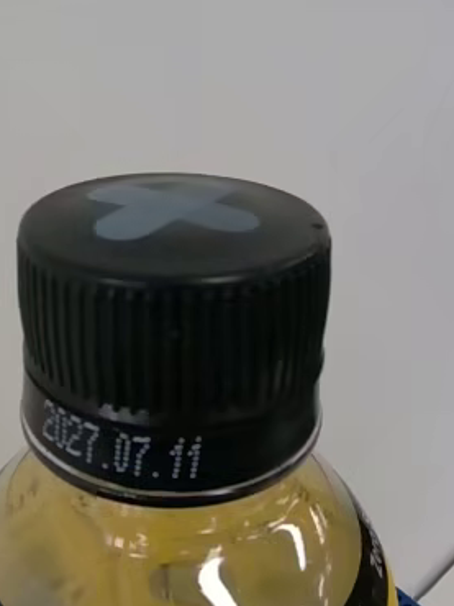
For the spot at (136,53) versus the spot at (438,546), the deeper object is the spot at (438,546).
The spot at (297,133) and the spot at (387,162) differ in depth, and the closer of them is the spot at (297,133).
The spot at (387,35) has a depth from the camera of 27.7cm.
The spot at (387,162) and the spot at (376,477) are 20.3cm apart.
Seen from the camera, the spot at (363,77) lies at a depth of 27.4cm.
The image puts the spot at (376,477) at a depth of 40.8cm.
Straight-line distance, the spot at (297,133) to the spot at (136,53): 7.8cm.
